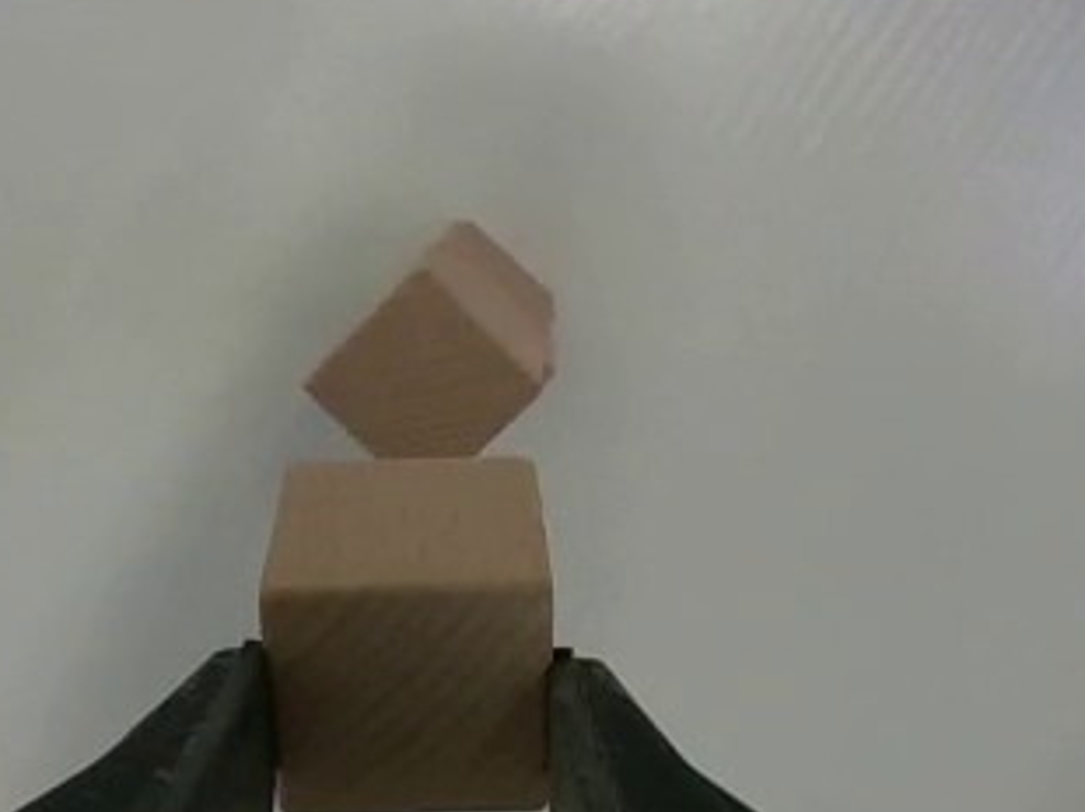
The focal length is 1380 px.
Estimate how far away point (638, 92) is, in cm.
32.8
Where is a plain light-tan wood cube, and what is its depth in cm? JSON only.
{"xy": [407, 568], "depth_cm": 14.5}
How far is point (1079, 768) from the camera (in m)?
0.38
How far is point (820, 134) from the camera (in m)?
0.33
